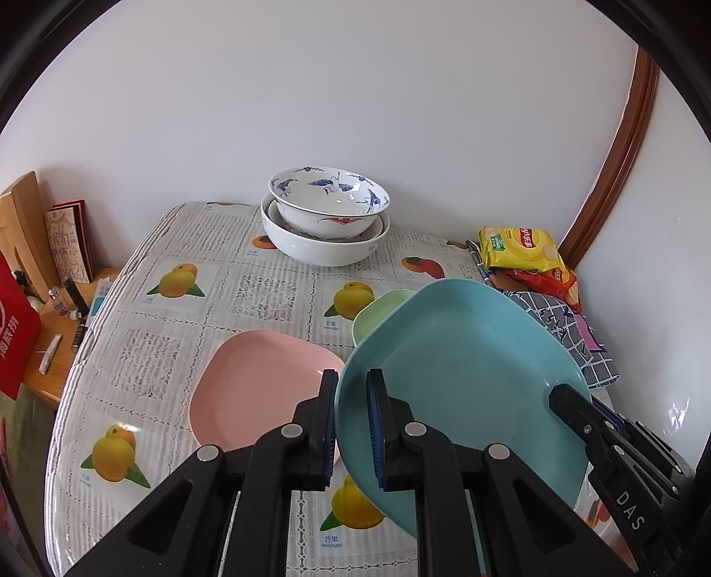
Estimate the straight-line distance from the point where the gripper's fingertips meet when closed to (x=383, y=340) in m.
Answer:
0.03

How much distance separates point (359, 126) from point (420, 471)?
49.7 centimetres

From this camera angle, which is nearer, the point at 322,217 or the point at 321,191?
the point at 322,217

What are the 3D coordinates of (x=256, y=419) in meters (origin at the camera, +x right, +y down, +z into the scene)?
(-0.090, 0.104, 0.232)

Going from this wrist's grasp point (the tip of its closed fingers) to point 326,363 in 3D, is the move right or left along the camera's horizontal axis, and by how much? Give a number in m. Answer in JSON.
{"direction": "left", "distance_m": 0.025}

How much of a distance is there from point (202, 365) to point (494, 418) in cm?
27.1

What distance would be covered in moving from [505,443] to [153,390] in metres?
0.31

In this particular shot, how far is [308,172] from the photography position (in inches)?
16.58

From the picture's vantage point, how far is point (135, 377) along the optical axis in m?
0.22

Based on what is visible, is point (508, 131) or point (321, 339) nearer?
point (321, 339)

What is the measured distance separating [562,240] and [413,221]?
486 millimetres

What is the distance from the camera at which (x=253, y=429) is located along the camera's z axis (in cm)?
22.5

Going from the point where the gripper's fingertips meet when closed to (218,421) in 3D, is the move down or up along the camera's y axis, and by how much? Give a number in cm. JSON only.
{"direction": "down", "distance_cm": 6.9}

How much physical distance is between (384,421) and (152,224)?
2.094 feet

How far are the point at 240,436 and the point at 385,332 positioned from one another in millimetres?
180

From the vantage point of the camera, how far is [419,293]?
143mm

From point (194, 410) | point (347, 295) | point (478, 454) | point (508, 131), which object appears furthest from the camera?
point (508, 131)

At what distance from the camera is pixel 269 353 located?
0.28 meters

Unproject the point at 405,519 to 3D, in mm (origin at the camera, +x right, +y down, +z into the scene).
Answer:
(22, 85, 84)

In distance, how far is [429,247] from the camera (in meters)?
0.52

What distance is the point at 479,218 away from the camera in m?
0.55

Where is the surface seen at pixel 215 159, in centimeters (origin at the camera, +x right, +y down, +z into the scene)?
(-25.2, -27.9, 40.7)

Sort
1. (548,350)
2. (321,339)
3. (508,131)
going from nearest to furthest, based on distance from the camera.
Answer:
1. (548,350)
2. (321,339)
3. (508,131)

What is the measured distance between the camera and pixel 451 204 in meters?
0.52

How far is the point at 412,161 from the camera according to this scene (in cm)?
45.3

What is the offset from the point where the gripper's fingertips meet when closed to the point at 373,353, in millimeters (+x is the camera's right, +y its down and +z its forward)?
(11, -14, -3)
